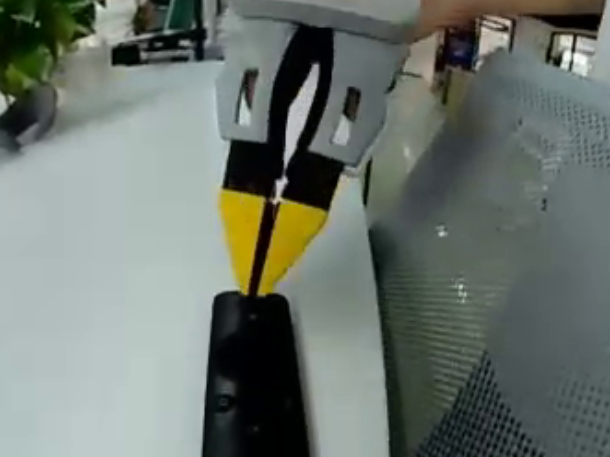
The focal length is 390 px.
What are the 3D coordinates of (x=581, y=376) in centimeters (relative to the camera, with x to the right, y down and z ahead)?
(10.9, 5.0, 11.4)

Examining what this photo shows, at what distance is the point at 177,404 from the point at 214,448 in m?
0.042

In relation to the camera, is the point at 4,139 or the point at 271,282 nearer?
the point at 271,282

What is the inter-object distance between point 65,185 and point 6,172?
0.135 meters

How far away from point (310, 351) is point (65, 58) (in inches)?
23.31

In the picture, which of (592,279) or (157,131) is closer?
(592,279)

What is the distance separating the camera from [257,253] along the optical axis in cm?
17.7

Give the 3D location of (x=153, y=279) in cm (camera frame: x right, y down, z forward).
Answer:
(-8.9, 2.8, 21.6)

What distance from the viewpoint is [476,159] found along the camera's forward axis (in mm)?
223

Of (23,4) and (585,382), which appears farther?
(23,4)

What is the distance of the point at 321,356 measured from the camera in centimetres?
17.6

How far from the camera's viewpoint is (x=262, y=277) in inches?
6.98

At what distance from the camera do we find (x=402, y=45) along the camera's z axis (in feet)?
0.491

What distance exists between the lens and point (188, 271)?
22.4cm

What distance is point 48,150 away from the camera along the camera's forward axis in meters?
0.434

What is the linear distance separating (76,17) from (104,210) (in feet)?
1.396

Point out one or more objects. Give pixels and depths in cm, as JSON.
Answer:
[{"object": "remote control", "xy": [253, 439], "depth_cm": 11.2}]

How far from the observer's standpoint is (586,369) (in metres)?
0.113
